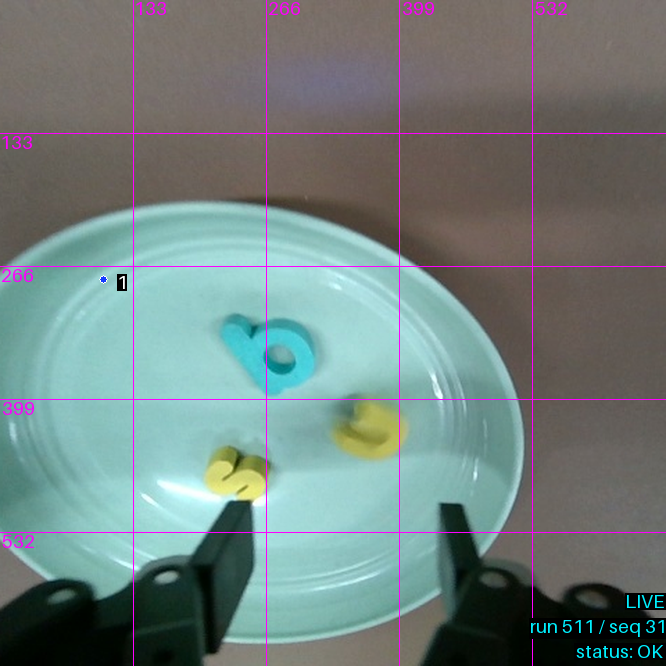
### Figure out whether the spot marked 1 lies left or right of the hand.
It's left for the spot marked 1.

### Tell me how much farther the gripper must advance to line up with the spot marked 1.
About 1.5cm along the axis.

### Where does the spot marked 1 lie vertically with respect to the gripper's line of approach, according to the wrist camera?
Move 7.6cm up.

